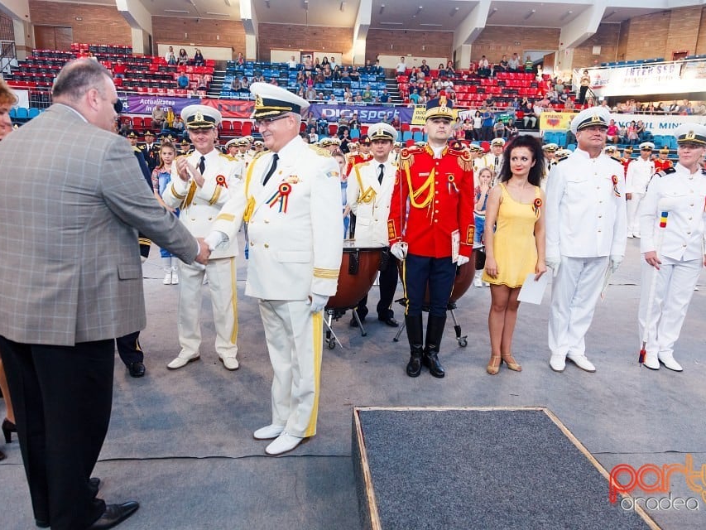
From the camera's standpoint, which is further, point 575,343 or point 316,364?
point 575,343

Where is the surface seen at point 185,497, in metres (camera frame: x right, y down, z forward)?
(-0.77, 1.06, 2.28)

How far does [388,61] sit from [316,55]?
3652 millimetres

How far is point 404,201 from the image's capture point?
365cm

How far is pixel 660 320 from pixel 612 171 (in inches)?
52.4

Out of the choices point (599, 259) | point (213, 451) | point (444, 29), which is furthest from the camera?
point (444, 29)

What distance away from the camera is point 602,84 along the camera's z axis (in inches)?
868

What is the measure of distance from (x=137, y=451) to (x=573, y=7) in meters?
24.8

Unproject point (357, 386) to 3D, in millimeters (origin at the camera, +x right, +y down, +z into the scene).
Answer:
(29, 852, 3508)

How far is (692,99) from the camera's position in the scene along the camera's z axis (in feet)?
70.0

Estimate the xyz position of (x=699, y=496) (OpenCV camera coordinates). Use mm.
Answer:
(1672, 1115, 2417)

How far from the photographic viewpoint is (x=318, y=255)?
2.46 meters

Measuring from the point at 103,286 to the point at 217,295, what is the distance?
1924 mm

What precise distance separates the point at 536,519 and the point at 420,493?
430 mm

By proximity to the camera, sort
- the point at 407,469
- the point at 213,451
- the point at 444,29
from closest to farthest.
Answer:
1. the point at 407,469
2. the point at 213,451
3. the point at 444,29

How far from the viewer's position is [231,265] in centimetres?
378

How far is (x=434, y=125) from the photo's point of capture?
3.47 meters

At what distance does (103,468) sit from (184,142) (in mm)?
7540

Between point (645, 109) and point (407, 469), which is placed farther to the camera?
point (645, 109)

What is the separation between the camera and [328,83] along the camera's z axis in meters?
20.8

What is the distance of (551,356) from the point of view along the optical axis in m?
4.03

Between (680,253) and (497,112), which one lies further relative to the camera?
(497,112)

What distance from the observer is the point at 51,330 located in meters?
1.72
